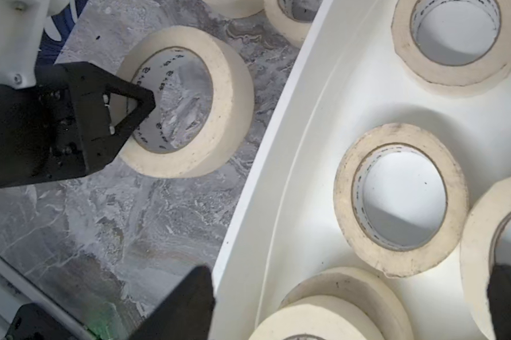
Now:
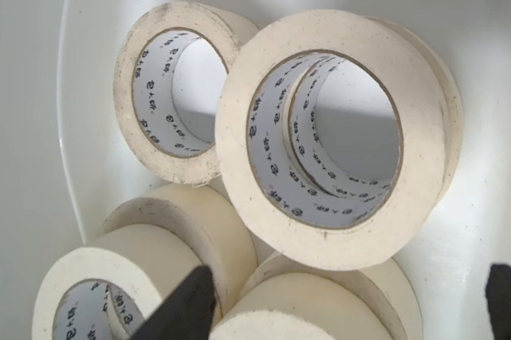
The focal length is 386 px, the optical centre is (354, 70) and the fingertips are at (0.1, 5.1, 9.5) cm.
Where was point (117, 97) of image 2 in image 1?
[338, 182]
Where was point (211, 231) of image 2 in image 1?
[400, 322]
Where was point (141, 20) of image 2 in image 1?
[374, 129]
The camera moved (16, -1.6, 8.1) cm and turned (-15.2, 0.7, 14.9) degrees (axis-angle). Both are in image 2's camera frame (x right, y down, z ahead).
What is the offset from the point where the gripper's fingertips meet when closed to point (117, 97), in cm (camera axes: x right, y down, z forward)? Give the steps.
In image 1: (338, 182)
Lens distortion: small
Without the rotation = (338, 182) rotated by (15.2, -0.7, -14.9) degrees = (349, 79)
Disparity in x = 349 − 117 = 232 px
Pixels from centre = 349 − 354 = -5 px
Depth = (focal length × move right − pixels from centre × move ahead) / disparity = (386 × 16 − (-5) × 8.1) / 232 = (6176 − (-40.5)) / 232 = 6216.5 / 232 = 26.8 cm
Right of the camera ≈ -16.4 cm
Down from the camera ≈ 1.7 cm
From the fingertips = (right, down, depth) − fingertips = (-16.4, 1.7, 26.8) − (0.1, 5.1, 9.5) = (-16.5, -3.4, 17.3) cm
Is that point where the fingertips would close? no
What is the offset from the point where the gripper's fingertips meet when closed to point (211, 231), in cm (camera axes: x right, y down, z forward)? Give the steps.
In image 1: (400, 322)
Lens distortion: small
Without the rotation = (400, 322) rotated by (15.2, -0.7, -14.9) degrees = (434, 179)
Disparity in x = 434 − 211 = 223 px
Pixels from centre = 434 − 354 = 80 px
Depth = (focal length × move right − pixels from centre × move ahead) / disparity = (386 × 16 − 80 × 8.1) / 223 = (6176 − 648) / 223 = 5528 / 223 = 24.8 cm
Right of the camera ≈ -9.2 cm
Down from the camera ≈ 9.7 cm
From the fingertips = (right, down, depth) − fingertips = (-9.2, 9.7, 24.8) − (0.1, 5.1, 9.5) = (-9.3, 4.6, 15.3) cm
Is that point where the fingertips would close? no
